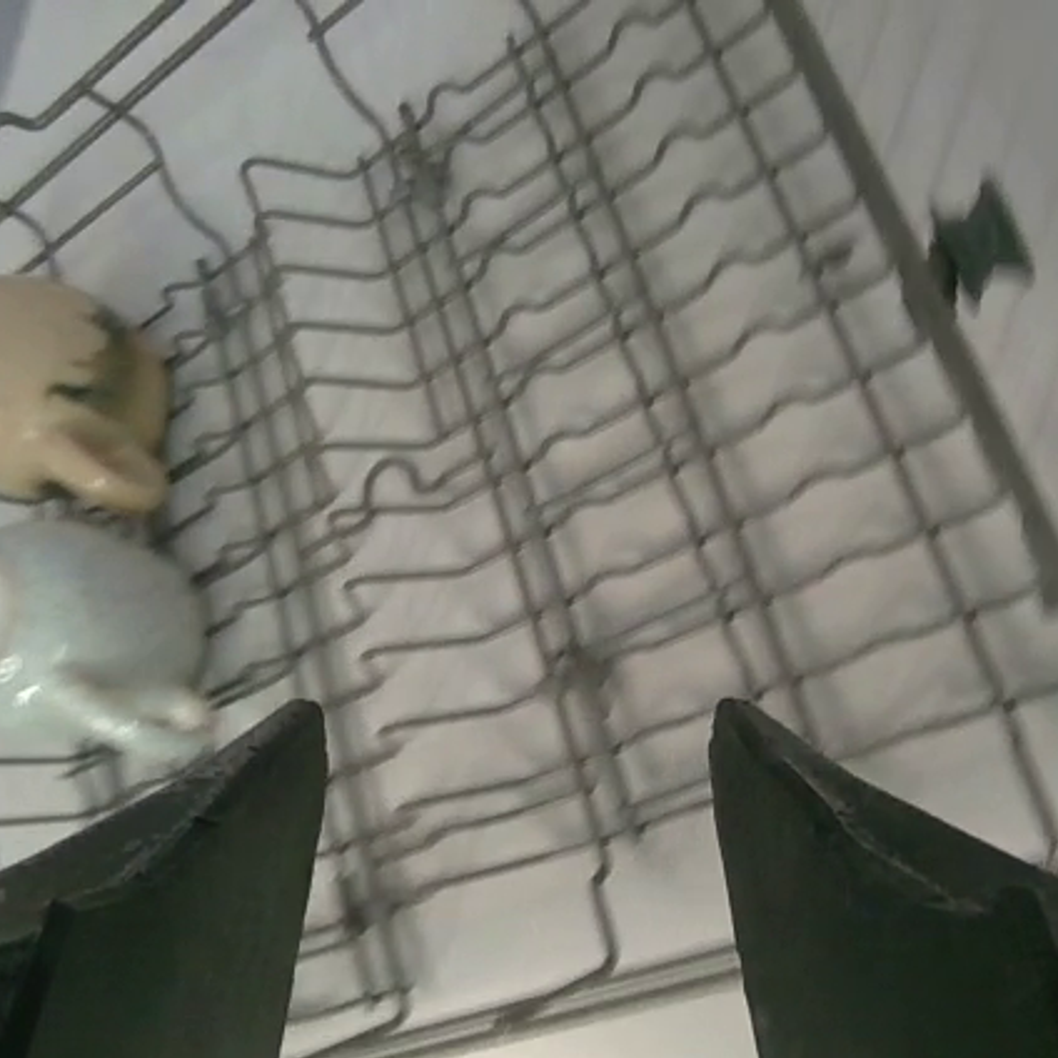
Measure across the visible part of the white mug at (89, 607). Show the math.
Real size ≈ 9.0 cm
Endpoints: (61, 737), (108, 527)
Size in pixels = √((108 − 61)² + (737 − 527)²) = 215 px
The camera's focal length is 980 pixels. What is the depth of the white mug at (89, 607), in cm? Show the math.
Depth = focal length × real size / size in pixels = 980 × 9.0 / 215 = 41.0 cm
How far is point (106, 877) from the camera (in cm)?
8.3
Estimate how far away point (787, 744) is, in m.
0.122
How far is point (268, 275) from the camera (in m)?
0.466
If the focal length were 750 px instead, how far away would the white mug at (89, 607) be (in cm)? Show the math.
Depth = focal length × real size / size in pixels = 750 × 9.0 / 215 = 31.4 cm
